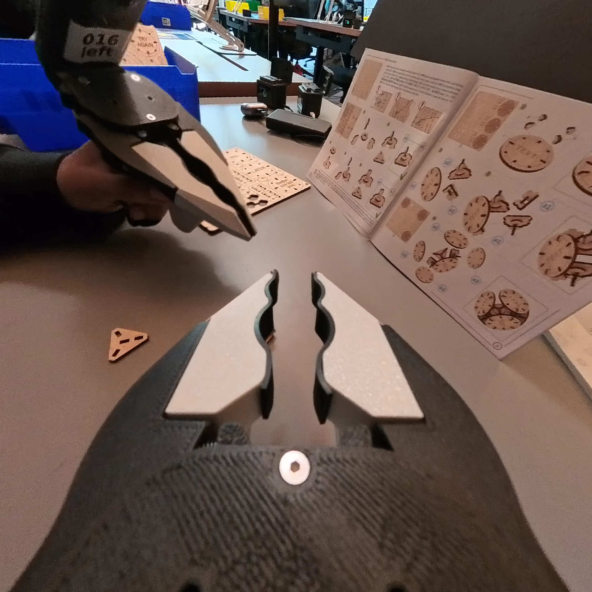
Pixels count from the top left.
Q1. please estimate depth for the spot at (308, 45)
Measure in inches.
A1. Estimated at 136 inches.

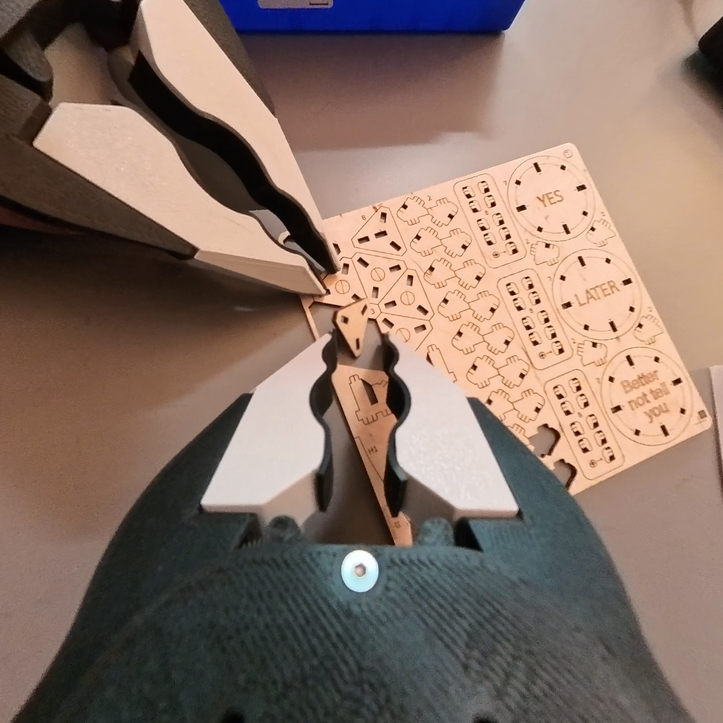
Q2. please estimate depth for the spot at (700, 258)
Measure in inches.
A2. Estimated at 7 inches.

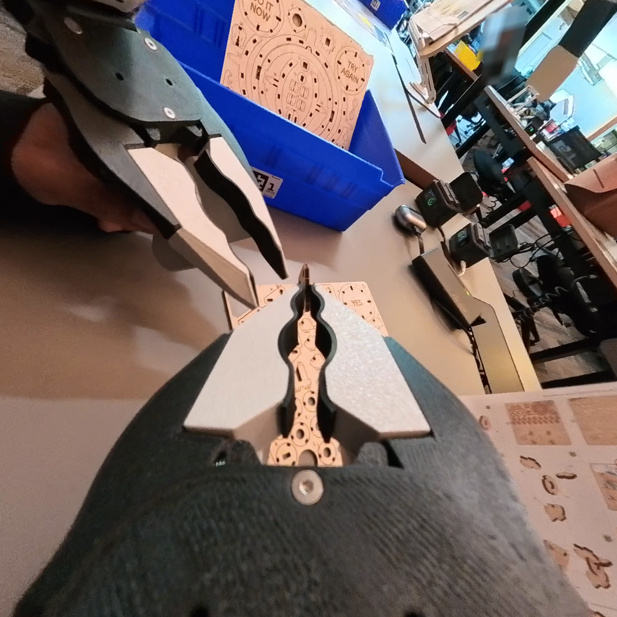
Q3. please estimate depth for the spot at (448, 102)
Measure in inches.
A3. Estimated at 136 inches.

